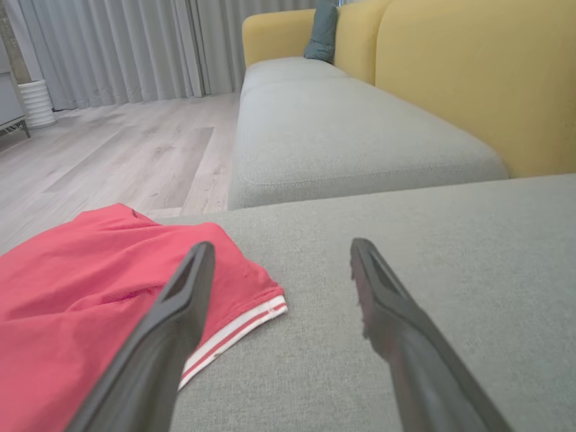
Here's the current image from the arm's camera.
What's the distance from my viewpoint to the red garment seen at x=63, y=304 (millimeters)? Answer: Around 269 mm.
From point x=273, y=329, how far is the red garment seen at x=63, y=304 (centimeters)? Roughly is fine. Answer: Around 17 cm.
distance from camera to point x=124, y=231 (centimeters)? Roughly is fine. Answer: Around 33 cm.
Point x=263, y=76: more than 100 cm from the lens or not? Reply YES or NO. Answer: YES.
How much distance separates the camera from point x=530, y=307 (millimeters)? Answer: Around 272 mm.
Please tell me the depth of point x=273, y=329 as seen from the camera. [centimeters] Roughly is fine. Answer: Around 28 cm.
